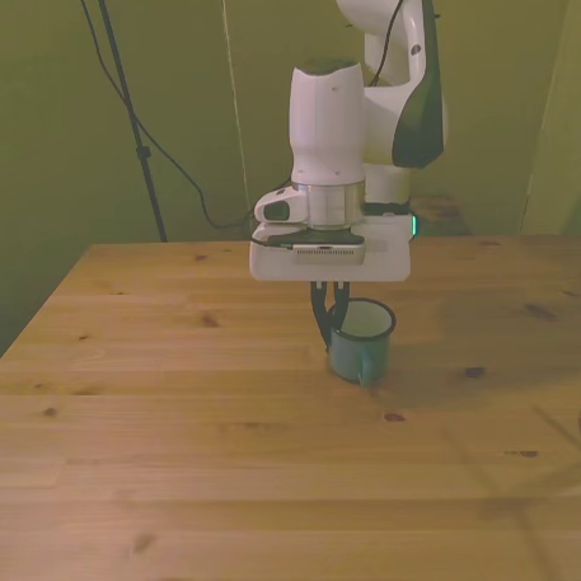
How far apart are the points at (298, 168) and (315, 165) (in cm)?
2.6
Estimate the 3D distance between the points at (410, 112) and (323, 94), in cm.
11.8
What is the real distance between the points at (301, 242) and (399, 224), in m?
0.119
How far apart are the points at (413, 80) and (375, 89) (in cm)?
4.7
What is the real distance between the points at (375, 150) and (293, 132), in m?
0.113
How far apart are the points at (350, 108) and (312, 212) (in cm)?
11.9
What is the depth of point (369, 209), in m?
0.594
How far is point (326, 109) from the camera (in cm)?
52.1
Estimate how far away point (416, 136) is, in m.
0.577
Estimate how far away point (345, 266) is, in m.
0.610
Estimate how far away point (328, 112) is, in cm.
52.1
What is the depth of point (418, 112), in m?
0.573
